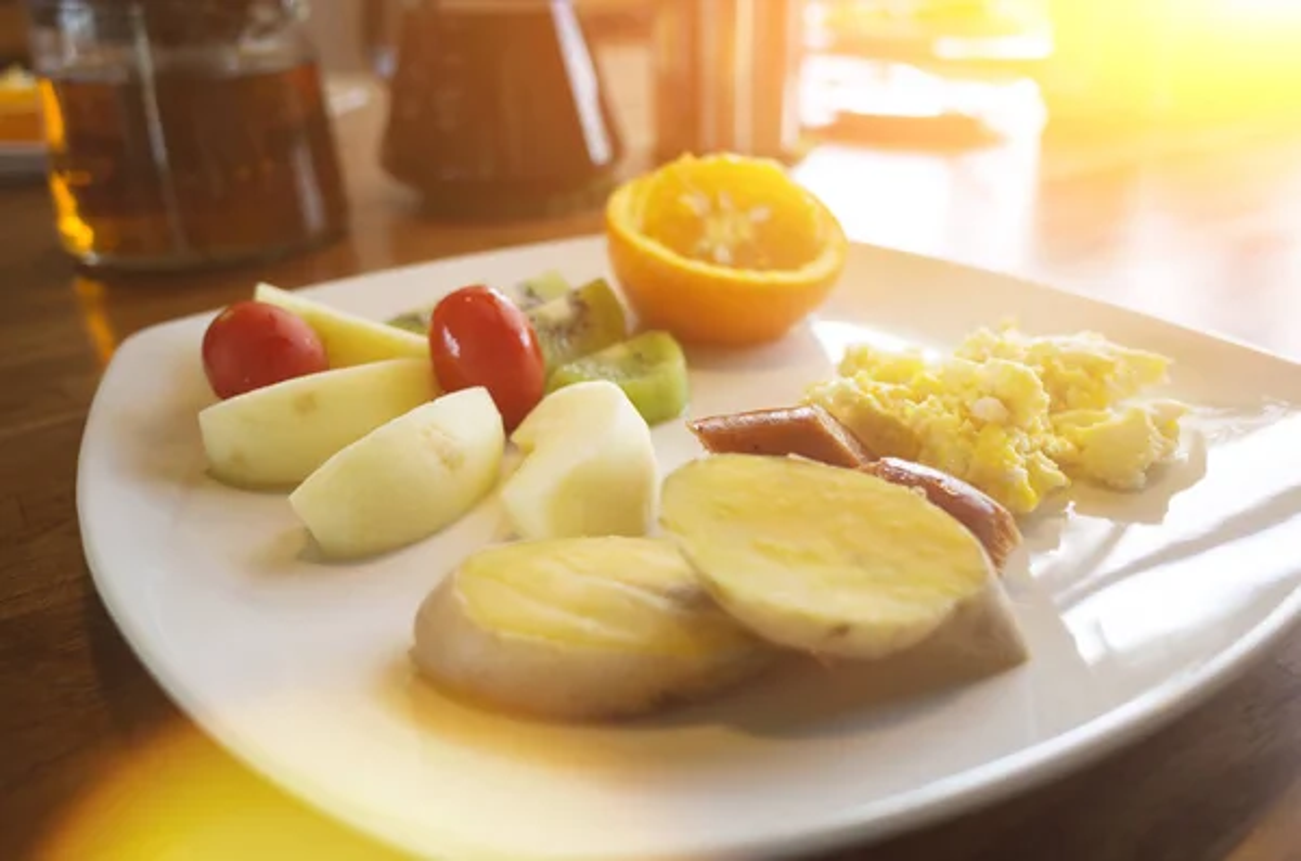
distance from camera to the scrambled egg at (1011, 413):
399 mm
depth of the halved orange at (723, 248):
511 mm
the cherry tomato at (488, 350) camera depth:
431 mm
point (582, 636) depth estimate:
315 mm
